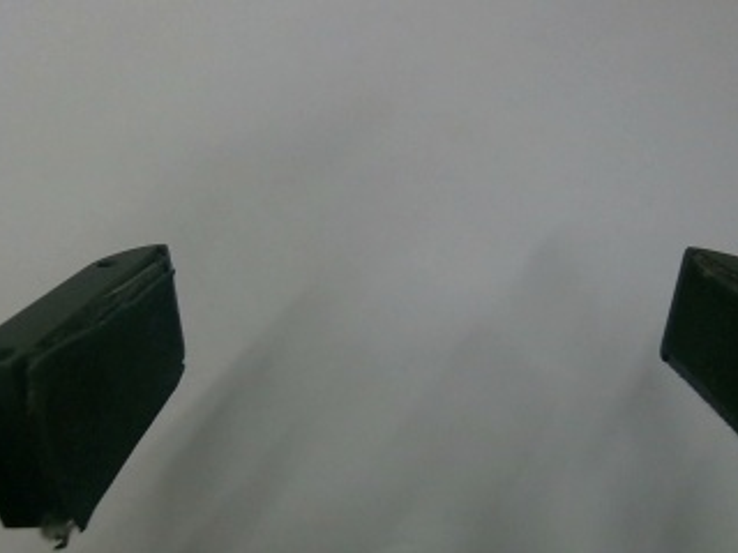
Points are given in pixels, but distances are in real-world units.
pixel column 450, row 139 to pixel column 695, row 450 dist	10.3 cm
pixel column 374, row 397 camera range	11.8 cm
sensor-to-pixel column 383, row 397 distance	11.8 cm
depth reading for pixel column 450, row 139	14.9 cm
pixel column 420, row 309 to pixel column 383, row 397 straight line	2.4 cm
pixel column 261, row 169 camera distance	14.6 cm
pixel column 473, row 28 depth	16.9 cm
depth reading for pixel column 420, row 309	12.7 cm
